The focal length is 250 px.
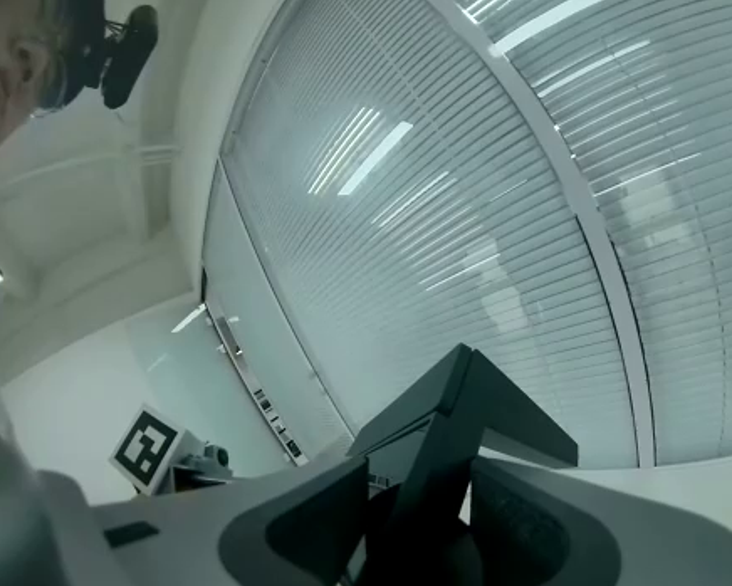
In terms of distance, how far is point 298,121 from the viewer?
0.782 meters

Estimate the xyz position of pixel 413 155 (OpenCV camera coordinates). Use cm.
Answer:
(9.2, -30.4, 53.3)

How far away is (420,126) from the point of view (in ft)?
1.647

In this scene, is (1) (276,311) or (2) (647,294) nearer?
(2) (647,294)

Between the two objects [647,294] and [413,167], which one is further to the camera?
[413,167]

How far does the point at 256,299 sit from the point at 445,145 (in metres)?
1.224

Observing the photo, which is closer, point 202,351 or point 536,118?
point 536,118

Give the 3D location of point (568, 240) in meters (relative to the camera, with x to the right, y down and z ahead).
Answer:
(0.341, -0.107, 0.356)

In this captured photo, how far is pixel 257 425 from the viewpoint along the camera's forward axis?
8.834 feet

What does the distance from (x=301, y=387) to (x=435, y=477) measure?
4.478 ft

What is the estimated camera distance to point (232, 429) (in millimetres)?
2549

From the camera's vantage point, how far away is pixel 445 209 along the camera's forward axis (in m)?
0.513

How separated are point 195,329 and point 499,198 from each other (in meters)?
3.312

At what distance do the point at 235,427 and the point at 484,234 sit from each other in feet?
10.378

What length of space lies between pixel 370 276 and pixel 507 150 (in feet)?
1.509

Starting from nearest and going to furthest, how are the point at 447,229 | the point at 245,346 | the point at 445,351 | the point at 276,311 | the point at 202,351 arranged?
1. the point at 447,229
2. the point at 445,351
3. the point at 276,311
4. the point at 245,346
5. the point at 202,351

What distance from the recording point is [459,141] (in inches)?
17.88

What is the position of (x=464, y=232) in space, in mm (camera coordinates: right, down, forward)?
(196, -130, 498)

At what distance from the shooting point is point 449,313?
571 mm

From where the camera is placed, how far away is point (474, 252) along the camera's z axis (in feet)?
1.614

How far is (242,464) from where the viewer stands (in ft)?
7.936

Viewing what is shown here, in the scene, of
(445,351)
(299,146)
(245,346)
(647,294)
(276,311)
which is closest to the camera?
(647,294)
